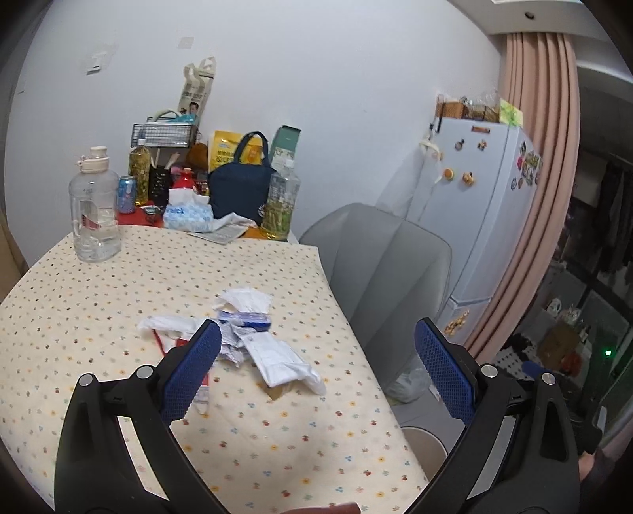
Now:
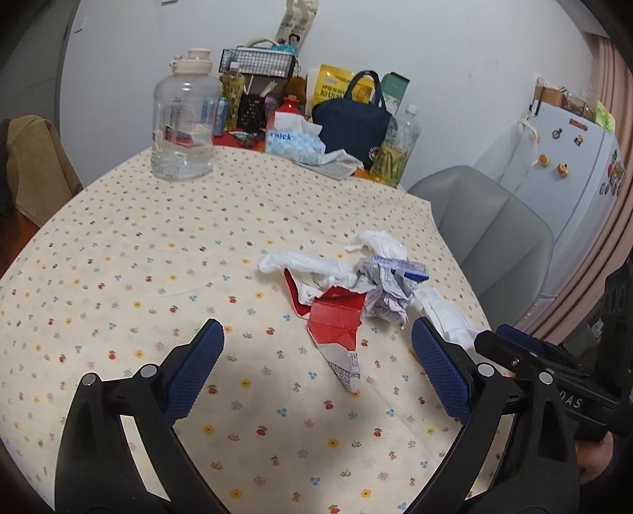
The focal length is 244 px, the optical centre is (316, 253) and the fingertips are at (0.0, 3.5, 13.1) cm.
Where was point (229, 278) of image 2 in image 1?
[124, 338]
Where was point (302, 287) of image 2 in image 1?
[168, 341]
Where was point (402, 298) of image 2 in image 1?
[230, 344]
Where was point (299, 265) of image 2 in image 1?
[160, 326]
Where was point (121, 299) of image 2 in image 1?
[60, 355]
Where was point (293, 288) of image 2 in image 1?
[159, 342]
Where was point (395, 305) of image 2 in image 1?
[225, 349]
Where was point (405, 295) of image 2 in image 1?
[235, 341]
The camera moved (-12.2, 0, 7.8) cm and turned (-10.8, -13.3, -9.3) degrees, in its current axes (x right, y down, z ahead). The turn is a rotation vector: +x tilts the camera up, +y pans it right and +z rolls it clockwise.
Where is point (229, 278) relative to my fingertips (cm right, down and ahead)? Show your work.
Match in image 1: (124, 338)
Lens distortion: too large to triangulate
Estimated depth ≈ 23.0 cm
Right of the camera ≈ -8.6 cm
Down from the camera ≈ 2.5 cm
From the fingertips = (right, down, depth) − fingertips = (-8.6, 2.5, 23.0) − (0.0, 3.5, 13.1) = (-8.6, -1.0, 9.9) cm
Would closing now pinch that exact spot? no
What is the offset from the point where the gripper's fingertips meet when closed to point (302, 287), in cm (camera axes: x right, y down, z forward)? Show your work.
Match in image 1: (168, 341)
Lens distortion: too large to triangulate
Estimated depth ≈ 22.1 cm
Right of the camera = (x − centre x) × depth / focal length = (302 − 316) × 22.1 / 244 = -1.3 cm
Down from the camera = (y − centre y) × depth / focal length = (287 − 253) × 22.1 / 244 = 3.1 cm
From the fingertips = (right, down, depth) − fingertips = (-1.3, 3.1, 22.1) − (0.0, 3.5, 13.1) = (-1.3, -0.4, 9.0) cm
Would closing now pinch that exact spot? no
